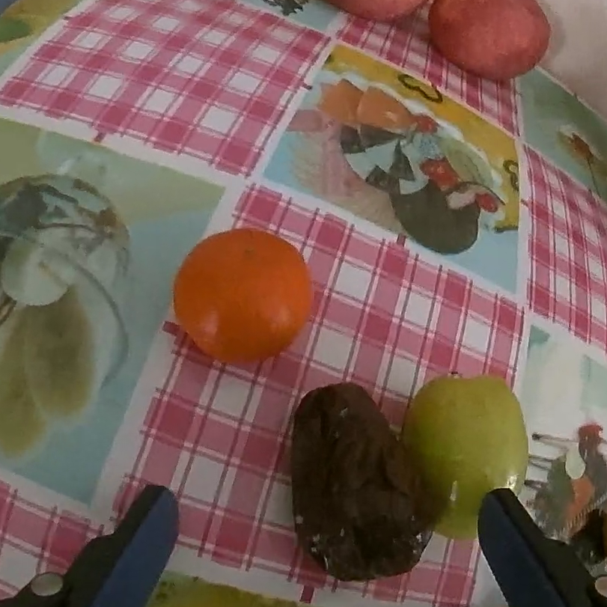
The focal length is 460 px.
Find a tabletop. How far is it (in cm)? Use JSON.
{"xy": [196, 64], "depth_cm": 16.4}
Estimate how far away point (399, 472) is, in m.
0.112
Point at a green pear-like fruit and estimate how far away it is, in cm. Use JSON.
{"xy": [465, 452], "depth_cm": 11.8}
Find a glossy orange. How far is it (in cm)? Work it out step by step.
Position in the image: (243, 293)
Opposite edges: (197, 348), (288, 242)
Size in the image = √((288 - 197)² + (348 - 242)²) = 140 px
Real size ≈ 3.8 cm
Distance from the camera = focal length × real size / size in the image = 460 × 3.8 / 140 = 12.5 cm
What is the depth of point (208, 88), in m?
0.162
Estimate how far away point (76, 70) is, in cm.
14.5
